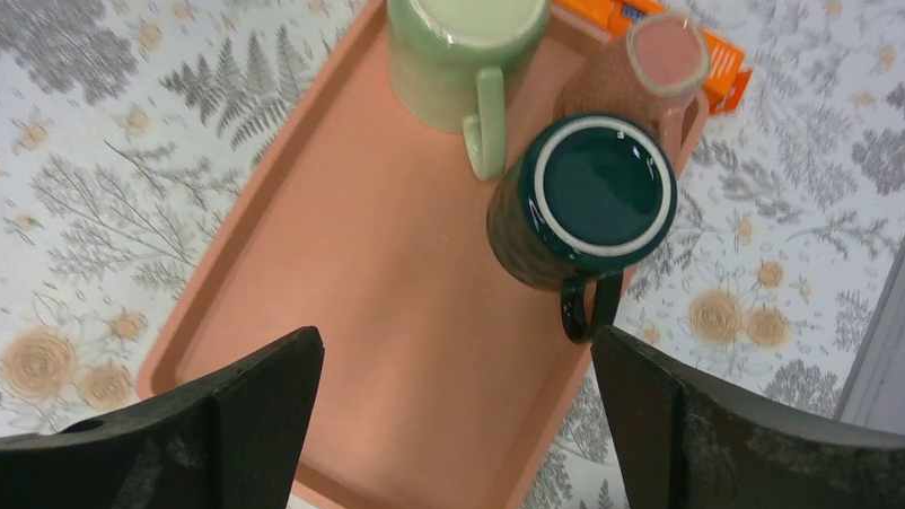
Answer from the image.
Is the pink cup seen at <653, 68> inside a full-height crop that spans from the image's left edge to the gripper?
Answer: no
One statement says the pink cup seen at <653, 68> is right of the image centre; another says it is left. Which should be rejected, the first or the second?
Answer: the second
